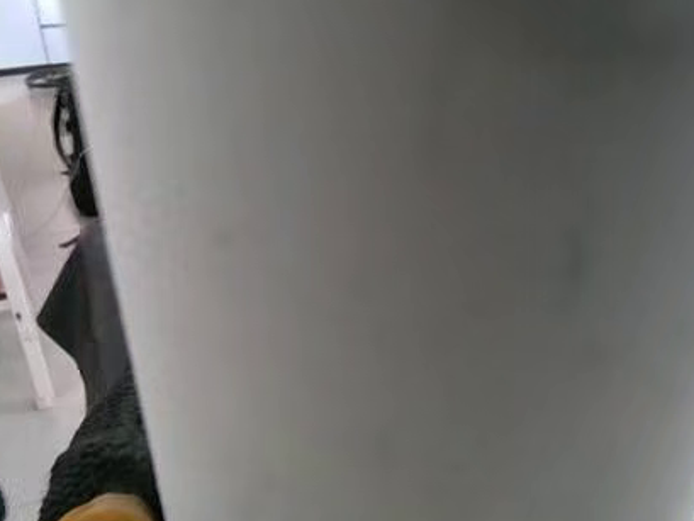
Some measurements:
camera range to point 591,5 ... 4.5 centimeters
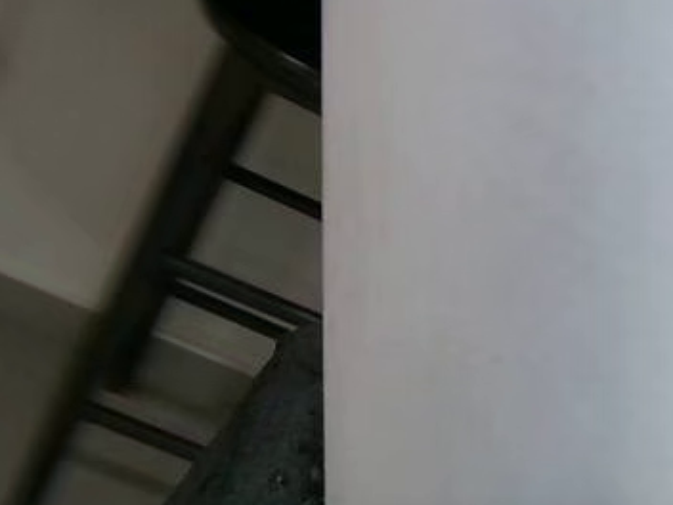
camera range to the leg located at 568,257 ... 5.1 centimeters
